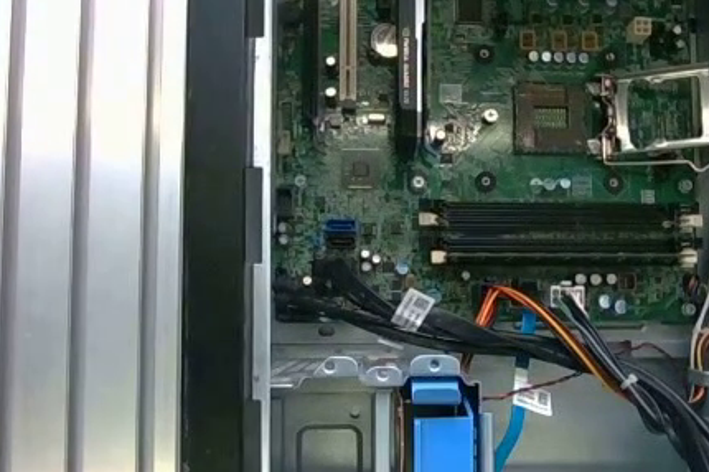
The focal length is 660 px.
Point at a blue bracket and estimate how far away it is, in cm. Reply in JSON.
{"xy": [444, 438], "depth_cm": 22.6}
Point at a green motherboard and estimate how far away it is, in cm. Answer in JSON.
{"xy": [500, 195], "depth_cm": 37.5}
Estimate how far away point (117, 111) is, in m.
0.382
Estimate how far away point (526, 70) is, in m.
0.380
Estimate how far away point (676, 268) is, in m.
0.379
